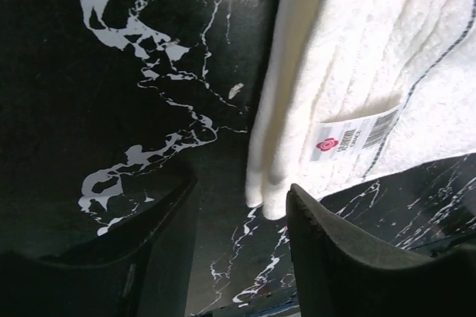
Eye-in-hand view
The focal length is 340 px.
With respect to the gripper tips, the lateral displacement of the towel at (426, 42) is eight centimetres to the right.
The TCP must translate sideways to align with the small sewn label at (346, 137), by five centimetres to the right.
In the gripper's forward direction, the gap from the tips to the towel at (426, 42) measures four centimetres.
